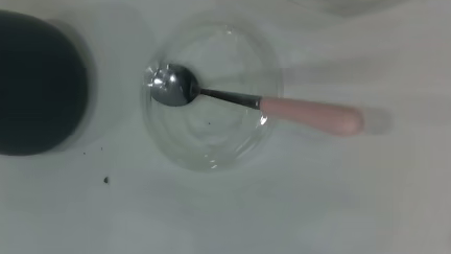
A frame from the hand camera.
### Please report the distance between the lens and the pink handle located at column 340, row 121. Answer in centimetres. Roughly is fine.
32 cm.

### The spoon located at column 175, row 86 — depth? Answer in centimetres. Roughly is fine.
It's about 40 cm away.

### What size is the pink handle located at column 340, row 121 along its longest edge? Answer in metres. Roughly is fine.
I'd guess 0.06 m.

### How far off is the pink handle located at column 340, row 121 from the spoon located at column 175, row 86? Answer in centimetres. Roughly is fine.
My estimate is 11 cm.

